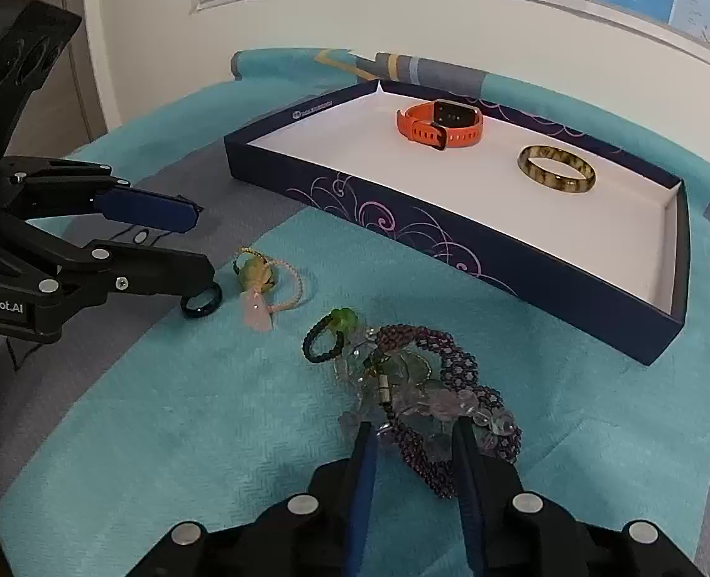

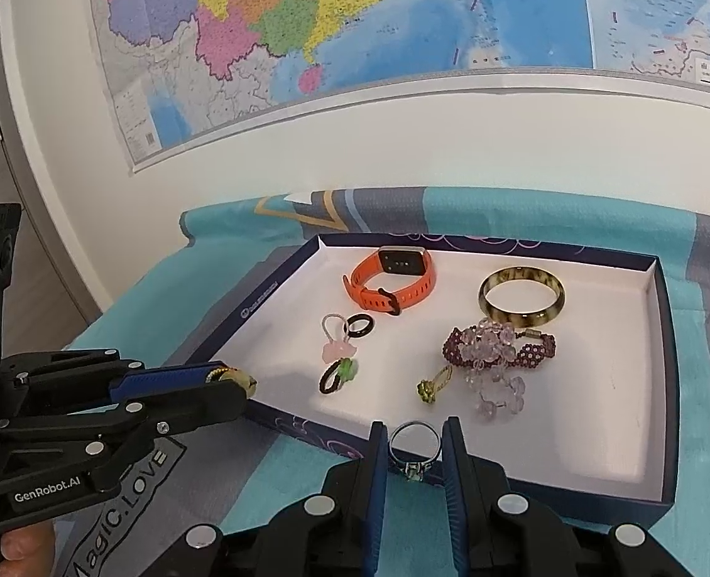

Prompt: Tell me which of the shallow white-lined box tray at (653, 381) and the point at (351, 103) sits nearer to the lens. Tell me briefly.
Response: Looks like the shallow white-lined box tray at (653, 381).

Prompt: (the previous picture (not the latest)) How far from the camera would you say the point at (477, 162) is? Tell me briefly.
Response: Roughly 26 cm from the viewpoint.

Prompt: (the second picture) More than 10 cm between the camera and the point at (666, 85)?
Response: yes

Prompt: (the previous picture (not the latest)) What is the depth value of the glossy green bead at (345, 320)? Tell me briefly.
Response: Looks like 15 cm.

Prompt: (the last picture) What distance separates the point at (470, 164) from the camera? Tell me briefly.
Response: Approximately 34 cm.

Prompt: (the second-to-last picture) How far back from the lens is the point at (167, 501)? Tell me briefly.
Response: 11 cm or so.

